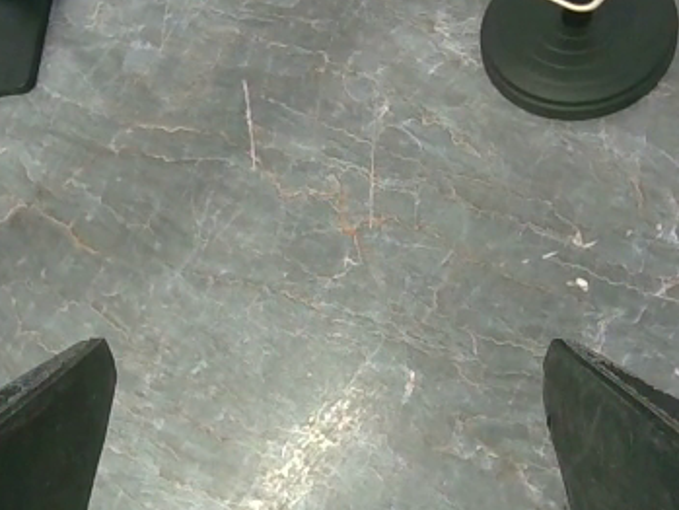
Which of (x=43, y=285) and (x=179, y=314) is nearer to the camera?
(x=179, y=314)

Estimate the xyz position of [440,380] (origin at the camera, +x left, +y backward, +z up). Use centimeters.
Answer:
(-5.4, -40.6, -6.7)

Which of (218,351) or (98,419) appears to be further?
(218,351)

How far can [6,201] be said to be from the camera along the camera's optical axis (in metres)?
0.527

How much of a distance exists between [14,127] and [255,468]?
0.313 m

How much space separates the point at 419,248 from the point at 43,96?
0.308 meters

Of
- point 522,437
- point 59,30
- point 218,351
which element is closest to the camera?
point 522,437

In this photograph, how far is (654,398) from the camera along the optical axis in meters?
0.110

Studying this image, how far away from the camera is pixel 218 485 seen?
16.43 inches

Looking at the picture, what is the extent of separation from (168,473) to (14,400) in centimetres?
33.6

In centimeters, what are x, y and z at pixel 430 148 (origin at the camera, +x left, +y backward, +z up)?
(-5.5, -45.6, 6.3)

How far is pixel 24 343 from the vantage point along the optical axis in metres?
0.482

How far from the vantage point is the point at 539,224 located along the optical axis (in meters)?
0.422

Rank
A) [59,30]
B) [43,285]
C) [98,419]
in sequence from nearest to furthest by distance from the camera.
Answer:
[98,419] → [43,285] → [59,30]

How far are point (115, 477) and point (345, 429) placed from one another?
138mm

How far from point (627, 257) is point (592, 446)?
30.5cm

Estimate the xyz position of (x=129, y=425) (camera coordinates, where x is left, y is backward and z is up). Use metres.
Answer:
(0.123, -0.444, -0.100)

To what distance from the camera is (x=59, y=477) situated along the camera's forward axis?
121 millimetres

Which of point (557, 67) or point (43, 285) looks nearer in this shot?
point (557, 67)

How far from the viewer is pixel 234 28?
52.9cm

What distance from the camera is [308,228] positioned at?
18.05 inches

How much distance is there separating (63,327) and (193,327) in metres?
0.090

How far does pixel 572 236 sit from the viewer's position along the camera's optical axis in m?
0.415
